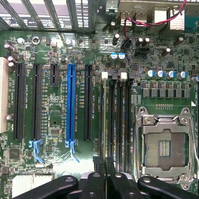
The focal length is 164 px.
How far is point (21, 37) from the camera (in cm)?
20.1
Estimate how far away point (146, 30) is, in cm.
20.5
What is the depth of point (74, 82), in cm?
19.7
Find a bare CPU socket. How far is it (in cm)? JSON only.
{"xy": [164, 143], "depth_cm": 20.2}
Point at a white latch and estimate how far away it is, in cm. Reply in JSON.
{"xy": [104, 75], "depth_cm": 18.5}
